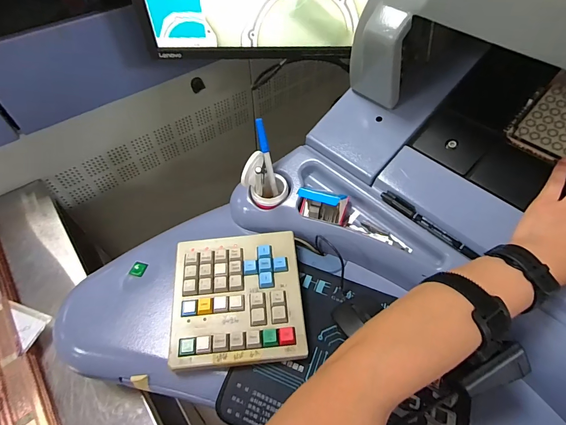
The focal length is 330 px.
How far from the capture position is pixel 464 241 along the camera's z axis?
0.383 meters

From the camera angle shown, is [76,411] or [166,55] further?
[166,55]

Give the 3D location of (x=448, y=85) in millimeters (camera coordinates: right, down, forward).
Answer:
(232, -179, 458)

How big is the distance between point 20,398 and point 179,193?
652 mm

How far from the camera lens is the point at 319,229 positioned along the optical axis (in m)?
0.442

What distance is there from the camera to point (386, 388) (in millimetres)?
231

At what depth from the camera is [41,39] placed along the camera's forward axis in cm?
51.4

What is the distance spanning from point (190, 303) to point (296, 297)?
0.129 meters

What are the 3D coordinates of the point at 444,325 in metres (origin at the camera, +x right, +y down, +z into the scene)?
(0.127, 0.089, 0.256)

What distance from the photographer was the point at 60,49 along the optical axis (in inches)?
21.05

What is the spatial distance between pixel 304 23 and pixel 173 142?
49.6 cm

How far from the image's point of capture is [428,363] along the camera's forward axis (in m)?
0.245

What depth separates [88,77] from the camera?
0.586m

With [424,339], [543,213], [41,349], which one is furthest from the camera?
[41,349]

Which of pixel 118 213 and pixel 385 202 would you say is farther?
pixel 118 213

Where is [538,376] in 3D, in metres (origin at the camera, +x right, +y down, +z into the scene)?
(0.276, 0.178, 0.353)

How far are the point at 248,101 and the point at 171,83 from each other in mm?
260

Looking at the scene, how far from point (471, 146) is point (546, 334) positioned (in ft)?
0.763

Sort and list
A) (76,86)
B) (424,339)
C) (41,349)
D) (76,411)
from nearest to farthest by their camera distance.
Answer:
(424,339) < (76,411) < (41,349) < (76,86)

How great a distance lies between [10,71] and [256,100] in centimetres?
59.2

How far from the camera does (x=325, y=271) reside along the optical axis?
1.462 feet

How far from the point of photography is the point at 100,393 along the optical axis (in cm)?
46.0

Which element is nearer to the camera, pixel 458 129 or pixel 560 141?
pixel 560 141
